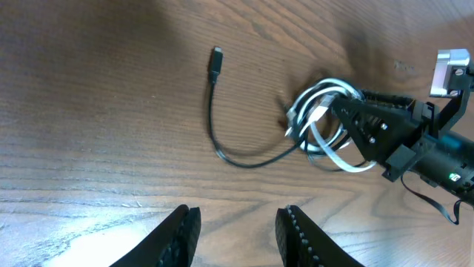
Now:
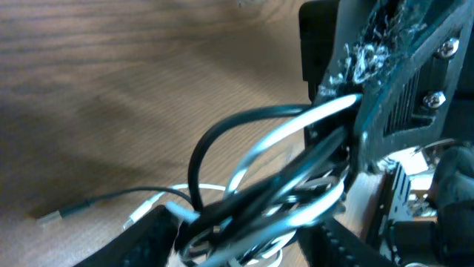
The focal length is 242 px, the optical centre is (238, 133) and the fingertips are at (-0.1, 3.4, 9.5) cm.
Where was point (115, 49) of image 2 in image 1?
[309, 39]
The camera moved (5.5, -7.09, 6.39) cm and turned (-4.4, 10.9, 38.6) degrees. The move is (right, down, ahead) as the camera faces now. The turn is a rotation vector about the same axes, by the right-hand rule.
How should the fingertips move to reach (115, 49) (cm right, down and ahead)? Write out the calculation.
In image 1: (309, 39)
Lens distortion: small
Corrected for the turn = (309, 39) rotated by (4.4, -10.9, -38.6) degrees = (185, 10)
Parallax in x = 185 - 115 = 70 px
Pixels from centre = 185 - 238 = -53 px
Depth = (focal length * move right - pixels from centre * move ahead) / parallax = (242 * 5.5 - (-53) * 6.39) / 70 = (1331 - (-338.67)) / 70 = 1669.67 / 70 = 23.9 cm
Right of the camera ~ -12.4 cm
Down from the camera ~ -8.5 cm
From the fingertips = (right, down, depth) - fingertips = (-12.4, -8.5, 23.9) - (-0.1, 3.4, 9.5) = (-12.3, -11.9, 14.4) cm
Is that point where the fingertips would close? no
